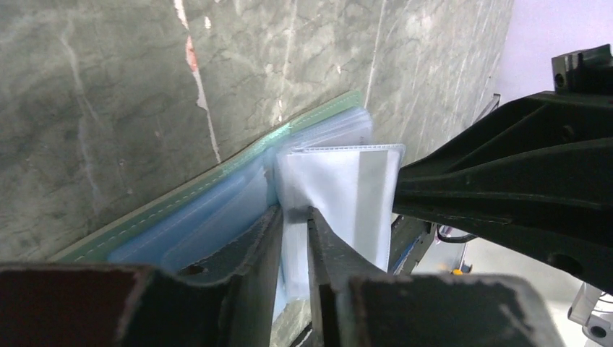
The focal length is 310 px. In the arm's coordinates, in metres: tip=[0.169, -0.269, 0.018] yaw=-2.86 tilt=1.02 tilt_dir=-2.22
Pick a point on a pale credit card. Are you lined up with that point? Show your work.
Pale credit card: at (347, 196)
Spot straight below the gripper: (292, 212)
Offset right in the picture ≈ 0.014 m
Offset up in the picture ≈ 0.009 m
Picture right, in the arm's axes = (cos(yaw), sin(yaw)) = (cos(-2.86), sin(-2.86)) = (-0.961, -0.278)
Picture up, in the arm's axes = (-sin(yaw), cos(yaw)) = (0.278, -0.961)
Move = offset right × picture right + offset up × picture up = 0.014 × (-0.961, -0.278) + 0.009 × (0.278, -0.961) = (-0.011, -0.013) m
Target = tip + move = (0.169, -0.269) + (-0.011, -0.013) = (0.158, -0.282) m
Length of the move = √((-0.011)² + (-0.013)²) = 0.017 m
Lined up (within 0.02 m)? 0.017 < 0.02, so yes
